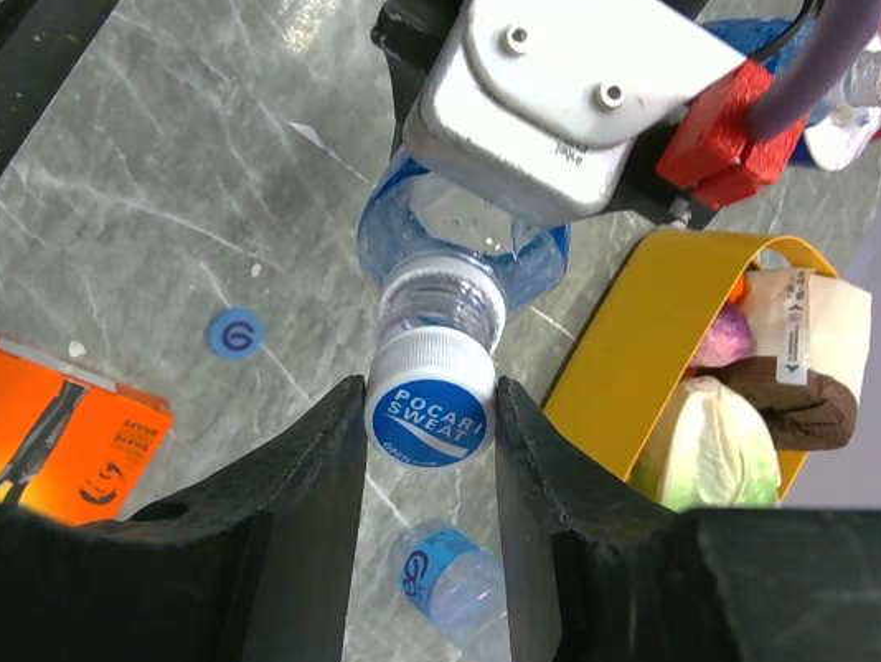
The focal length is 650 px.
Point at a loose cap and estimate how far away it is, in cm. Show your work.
Position in the image: (238, 335)
Endpoints: (205, 333), (263, 333)
Size in the image = 263 − 205 = 58 px
Real size ≈ 3.4 cm
Depth = focal length × real size ÷ size in the image = 650 × 3.4 ÷ 58 = 38.1 cm
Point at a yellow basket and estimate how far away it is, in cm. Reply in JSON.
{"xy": [614, 350], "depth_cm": 50.1}
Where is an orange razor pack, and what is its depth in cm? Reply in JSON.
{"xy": [53, 425], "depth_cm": 33.8}
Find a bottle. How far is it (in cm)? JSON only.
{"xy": [444, 309], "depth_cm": 15.2}
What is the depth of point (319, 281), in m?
0.416
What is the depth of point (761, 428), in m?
0.462
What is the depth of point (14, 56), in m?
0.319
